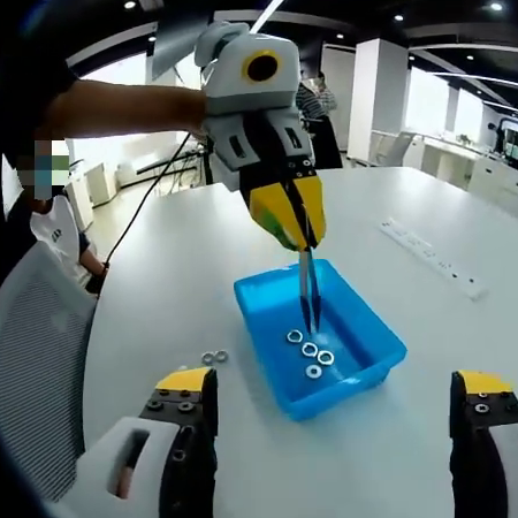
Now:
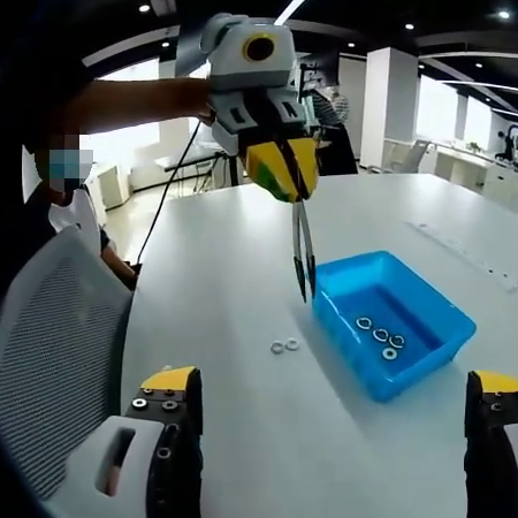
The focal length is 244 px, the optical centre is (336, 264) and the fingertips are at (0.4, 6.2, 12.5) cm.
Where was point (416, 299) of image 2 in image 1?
[351, 314]
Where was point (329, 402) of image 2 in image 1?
[251, 416]
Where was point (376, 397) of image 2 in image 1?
[291, 417]
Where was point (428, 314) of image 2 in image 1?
[361, 331]
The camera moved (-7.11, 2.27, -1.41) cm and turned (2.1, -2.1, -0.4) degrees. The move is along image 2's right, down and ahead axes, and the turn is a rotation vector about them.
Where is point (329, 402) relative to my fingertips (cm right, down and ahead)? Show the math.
In image 1: (251, 416)
Lens distortion: too large to triangulate
Estimated depth ≈ 19.7 cm
Right of the camera ≈ -0.7 cm
Down from the camera ≈ 12.6 cm
From the fingertips = (right, down, depth) − fingertips = (-0.7, 12.6, 19.7) − (0.4, 6.2, 12.5) = (-1.1, 6.4, 7.2) cm
Between the fingers? no
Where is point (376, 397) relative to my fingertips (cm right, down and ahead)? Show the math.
In image 1: (291, 417)
Lens distortion: too large to triangulate
Estimated depth ≈ 19.6 cm
Right of the camera ≈ 3.6 cm
Down from the camera ≈ 12.2 cm
From the fingertips = (right, down, depth) − fingertips = (3.6, 12.2, 19.6) − (0.4, 6.2, 12.5) = (3.2, 6.0, 7.1) cm
Between the fingers? no
